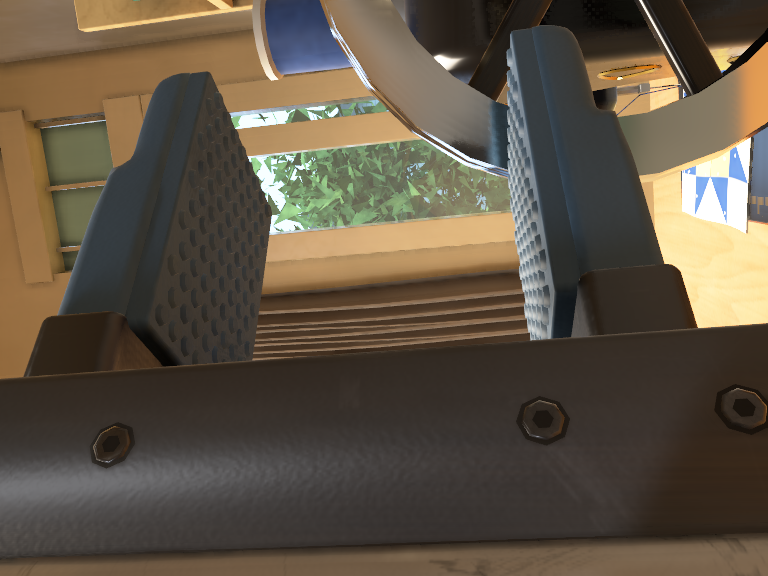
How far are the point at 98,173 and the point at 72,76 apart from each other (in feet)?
0.82

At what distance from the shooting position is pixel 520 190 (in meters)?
0.11

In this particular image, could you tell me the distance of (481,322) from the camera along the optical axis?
159.4cm

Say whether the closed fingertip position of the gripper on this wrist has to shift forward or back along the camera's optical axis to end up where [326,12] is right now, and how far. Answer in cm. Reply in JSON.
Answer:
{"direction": "forward", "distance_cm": 3.3}

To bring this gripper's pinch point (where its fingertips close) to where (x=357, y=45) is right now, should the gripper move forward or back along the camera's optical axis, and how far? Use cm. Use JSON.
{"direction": "forward", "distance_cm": 3.0}

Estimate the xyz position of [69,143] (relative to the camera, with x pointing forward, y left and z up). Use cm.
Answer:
(178.7, 83.8, 38.5)

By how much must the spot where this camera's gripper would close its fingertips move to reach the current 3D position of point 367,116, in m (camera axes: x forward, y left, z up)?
(1.498, 0.038, 0.386)

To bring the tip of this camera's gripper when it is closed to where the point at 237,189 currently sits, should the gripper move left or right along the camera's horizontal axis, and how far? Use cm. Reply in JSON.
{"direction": "left", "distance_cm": 2.5}

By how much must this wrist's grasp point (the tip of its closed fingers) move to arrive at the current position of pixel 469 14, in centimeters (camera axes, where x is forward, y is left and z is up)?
(6.0, -2.6, 4.7)

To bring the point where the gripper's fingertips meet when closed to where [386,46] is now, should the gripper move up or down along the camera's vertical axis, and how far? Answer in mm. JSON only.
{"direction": "up", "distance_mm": 27}

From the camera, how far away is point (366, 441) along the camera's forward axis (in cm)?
6.5

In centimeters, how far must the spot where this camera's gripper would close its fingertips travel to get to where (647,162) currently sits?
6.8

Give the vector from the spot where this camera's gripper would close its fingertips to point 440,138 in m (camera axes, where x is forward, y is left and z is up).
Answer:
(0.031, -0.015, 0.006)

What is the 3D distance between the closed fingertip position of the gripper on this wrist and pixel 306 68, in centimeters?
15.0

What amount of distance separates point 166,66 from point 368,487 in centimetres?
178.6

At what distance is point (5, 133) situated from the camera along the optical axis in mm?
1737

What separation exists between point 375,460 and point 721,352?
0.113 ft

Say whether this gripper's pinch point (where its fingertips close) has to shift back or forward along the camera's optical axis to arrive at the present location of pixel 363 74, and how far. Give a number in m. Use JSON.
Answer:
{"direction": "forward", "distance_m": 0.033}

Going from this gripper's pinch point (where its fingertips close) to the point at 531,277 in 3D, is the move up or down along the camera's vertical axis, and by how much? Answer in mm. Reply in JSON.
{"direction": "down", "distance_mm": 28}

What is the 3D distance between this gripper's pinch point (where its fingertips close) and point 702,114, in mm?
78
